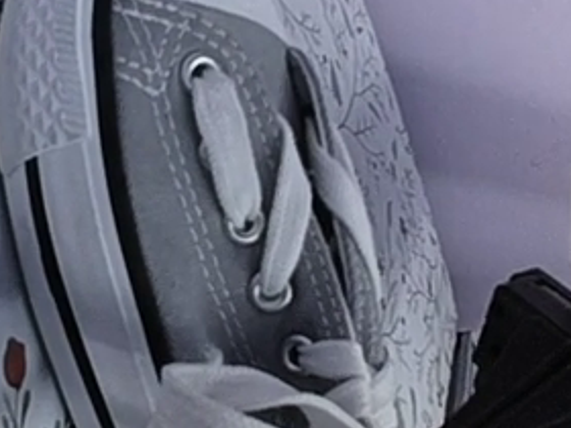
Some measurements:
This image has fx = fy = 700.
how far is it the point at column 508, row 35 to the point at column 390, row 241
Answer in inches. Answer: 11.2
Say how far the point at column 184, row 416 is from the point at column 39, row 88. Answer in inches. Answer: 2.6
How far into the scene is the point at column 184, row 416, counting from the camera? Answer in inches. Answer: 4.1
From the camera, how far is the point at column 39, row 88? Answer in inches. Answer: 4.8
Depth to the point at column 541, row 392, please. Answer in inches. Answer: 8.5
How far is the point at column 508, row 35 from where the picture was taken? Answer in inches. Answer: 24.2
